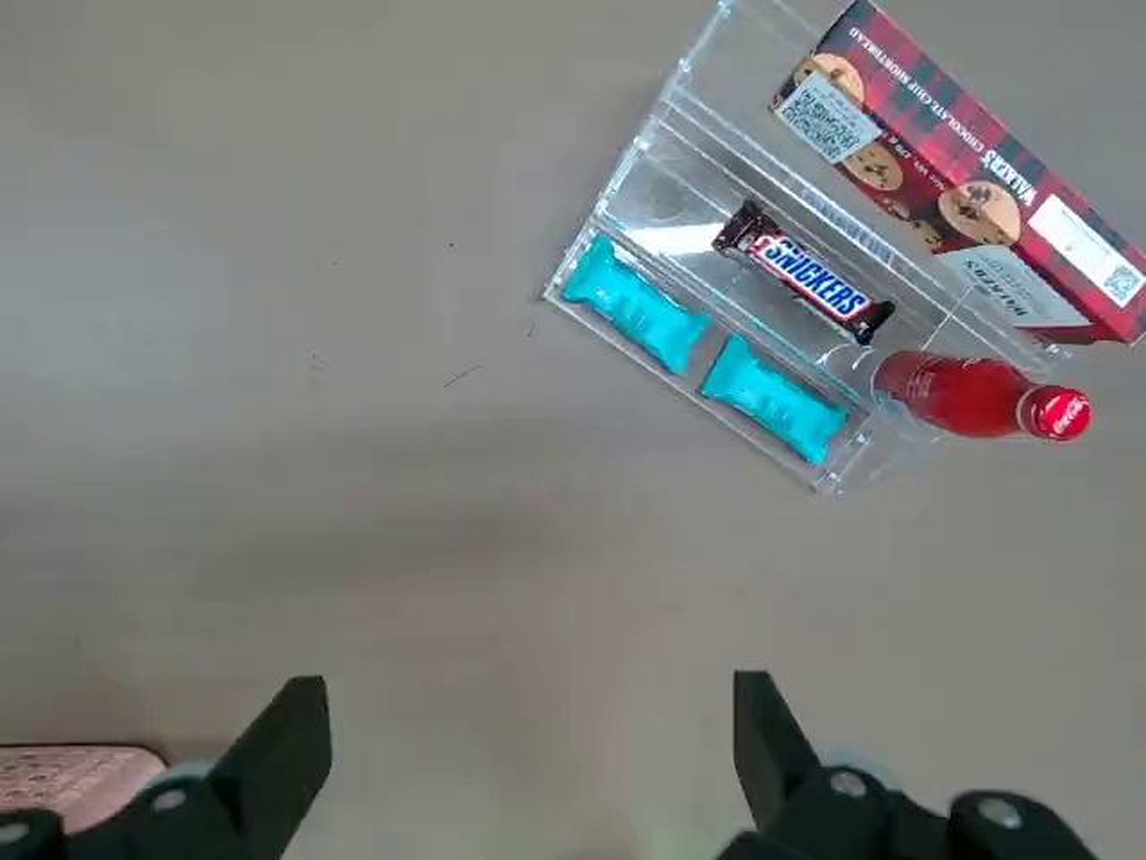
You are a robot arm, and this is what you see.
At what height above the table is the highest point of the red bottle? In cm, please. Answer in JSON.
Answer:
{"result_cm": 26.4}
